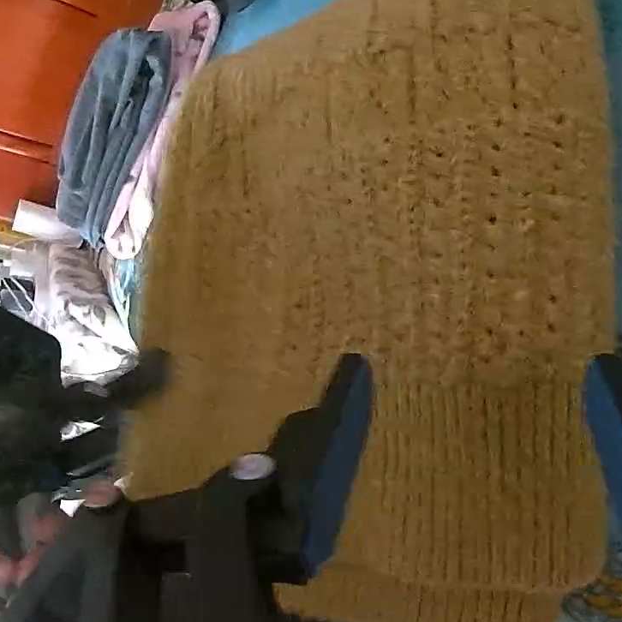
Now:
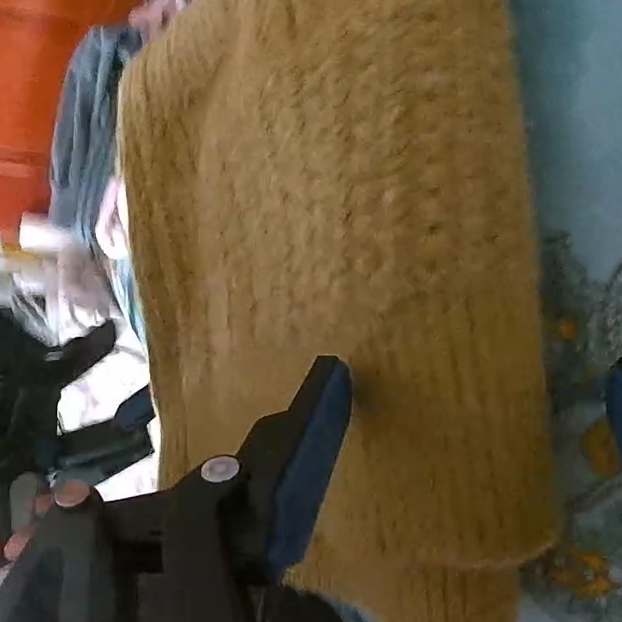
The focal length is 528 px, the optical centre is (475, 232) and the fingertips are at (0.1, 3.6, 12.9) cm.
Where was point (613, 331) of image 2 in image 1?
out of view
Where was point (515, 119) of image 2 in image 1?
[609, 238]
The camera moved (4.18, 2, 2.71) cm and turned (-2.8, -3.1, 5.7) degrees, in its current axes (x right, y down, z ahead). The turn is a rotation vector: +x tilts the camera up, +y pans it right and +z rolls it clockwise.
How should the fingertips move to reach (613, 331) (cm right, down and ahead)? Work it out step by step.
Same point in image 1: out of view, so can't triangulate
Estimated depth ≈ 13.1 cm
Right of the camera ≈ 3.5 cm
Down from the camera ≈ 2.6 cm
Offset = (right, down, depth) - fingertips = (3.5, 2.6, 13.1) - (0.1, 3.6, 12.9) = (3.4, -1.0, 0.2) cm
Between the fingers? maybe
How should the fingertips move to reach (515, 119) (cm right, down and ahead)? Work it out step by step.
Same point in image 1: (609, 238)
Lens distortion: small
Corrected for the turn = (609, 238) rotated by (2.8, 3.1, -5.7) degrees = (639, 197)
Disparity in x = 639 - 515 = 124 px
Pixels from centre = 639 - 475 = 164 px
Depth = (focal length · move right - pixels from centre · move ahead) / disparity = (528 · 4.18 - 164 · 2.71) / 124 = (2207.04 - 444.44) / 124 = 1762.6 / 124 = 14.2 cm
Right of the camera = (x - centre x) · depth / focal length = (515 - 475) · 14.2 / 528 = 1.1 cm
Down from the camera = (y - centre y) · depth / focal length = (119 - 232) · 14.2 / 528 = -3.0 cm
Offset = (right, down, depth) - fingertips = (1.1, -3.0, 14.2) - (0.1, 3.6, 12.9) = (1.0, -6.6, 1.3) cm
Between the fingers? no
